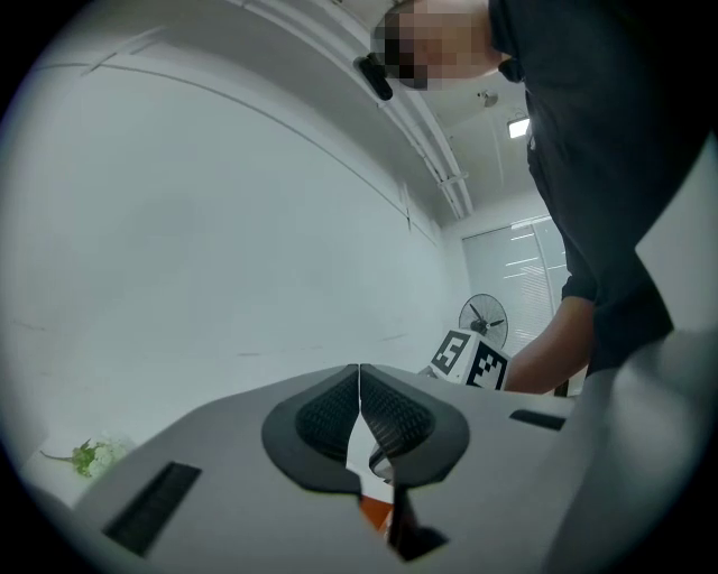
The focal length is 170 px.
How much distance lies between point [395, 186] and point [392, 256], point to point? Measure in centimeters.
84.2
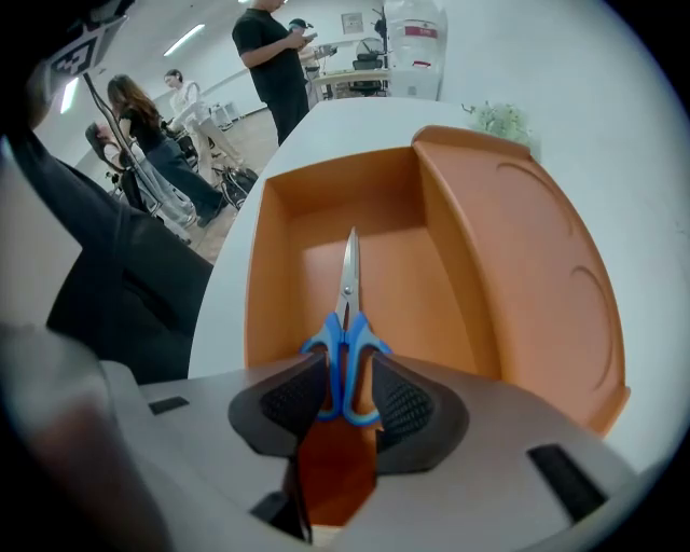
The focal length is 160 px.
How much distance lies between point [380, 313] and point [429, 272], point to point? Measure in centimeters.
5.2
